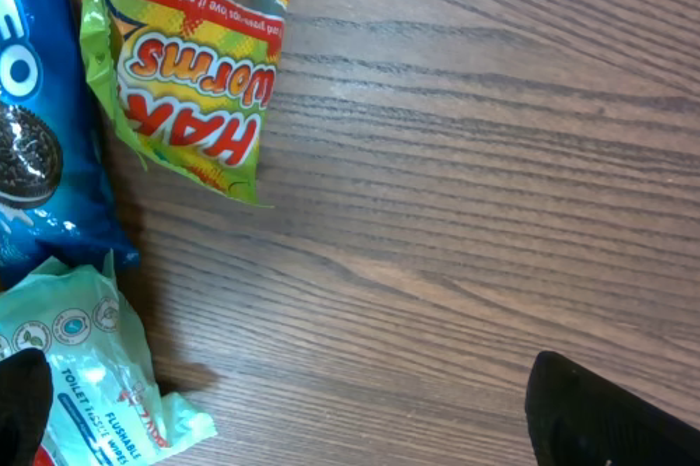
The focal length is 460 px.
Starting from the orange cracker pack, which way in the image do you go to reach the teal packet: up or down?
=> Down.
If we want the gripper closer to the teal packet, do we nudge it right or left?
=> Left.
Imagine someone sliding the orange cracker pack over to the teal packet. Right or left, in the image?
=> Left.
